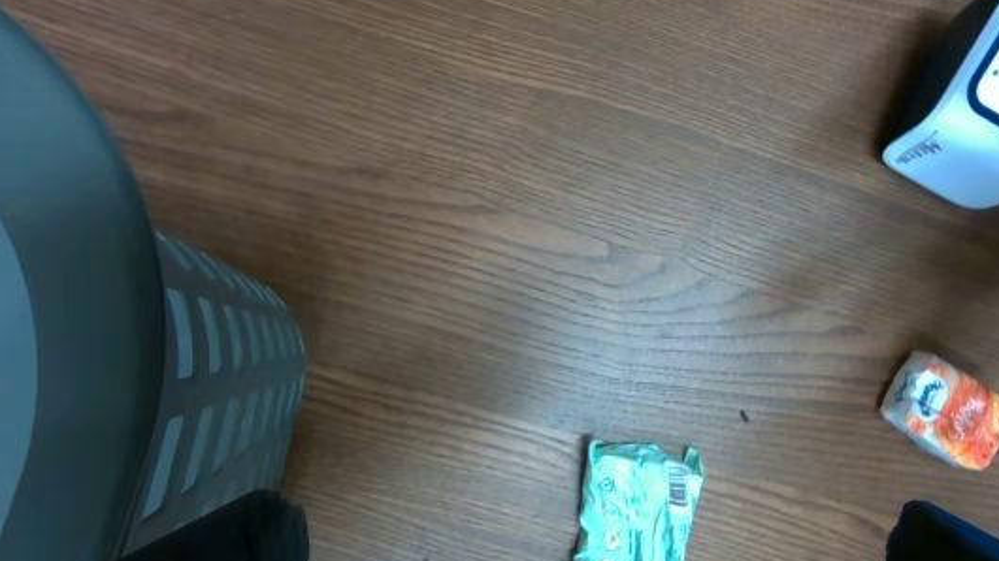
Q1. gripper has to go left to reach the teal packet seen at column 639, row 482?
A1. no

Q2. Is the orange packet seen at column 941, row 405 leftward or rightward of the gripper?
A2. Should be right.

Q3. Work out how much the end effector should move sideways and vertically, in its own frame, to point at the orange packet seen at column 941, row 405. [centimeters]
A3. It's 22.8 cm to the right and 15.7 cm down.

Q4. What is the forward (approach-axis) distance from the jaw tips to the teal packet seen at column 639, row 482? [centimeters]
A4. Approximately 21.7 cm.

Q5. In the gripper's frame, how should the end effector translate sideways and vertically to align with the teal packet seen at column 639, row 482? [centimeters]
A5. The in-plane displacement from the gripper axis to the teal packet seen at column 639, row 482 amounts to 3.0 cm to the right and 18.4 cm down.

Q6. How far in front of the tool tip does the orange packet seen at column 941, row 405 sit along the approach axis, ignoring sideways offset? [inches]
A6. Approx. 10.2 in.

